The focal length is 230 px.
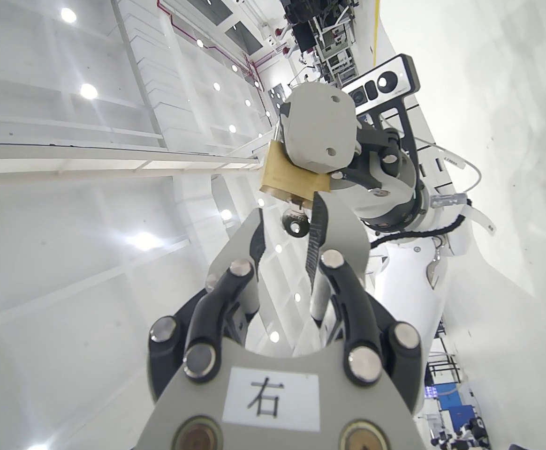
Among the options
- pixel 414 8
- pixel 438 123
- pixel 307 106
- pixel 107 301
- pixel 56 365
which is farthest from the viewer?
pixel 107 301

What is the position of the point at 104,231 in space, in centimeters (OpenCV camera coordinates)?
(-232.6, 9.7, 304.1)

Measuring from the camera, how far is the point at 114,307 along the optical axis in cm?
288.7

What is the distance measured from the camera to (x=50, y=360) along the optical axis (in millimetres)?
2171

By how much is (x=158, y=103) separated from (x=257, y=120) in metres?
3.491

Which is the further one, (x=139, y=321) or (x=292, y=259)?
(x=292, y=259)

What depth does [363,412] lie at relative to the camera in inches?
2.36

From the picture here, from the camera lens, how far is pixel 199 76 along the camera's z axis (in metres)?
5.189

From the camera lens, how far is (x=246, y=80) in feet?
22.296

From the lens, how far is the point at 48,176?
7.796 ft

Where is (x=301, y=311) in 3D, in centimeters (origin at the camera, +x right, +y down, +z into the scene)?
(83.0, 234.8, 625.2)

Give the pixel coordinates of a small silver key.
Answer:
(294, 221)

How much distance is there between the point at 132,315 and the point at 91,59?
4208 millimetres

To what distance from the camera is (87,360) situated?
246.2cm

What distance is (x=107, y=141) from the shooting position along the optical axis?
3257mm

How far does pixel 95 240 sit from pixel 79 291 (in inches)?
27.03

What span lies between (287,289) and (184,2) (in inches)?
306.78

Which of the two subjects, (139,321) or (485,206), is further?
(139,321)
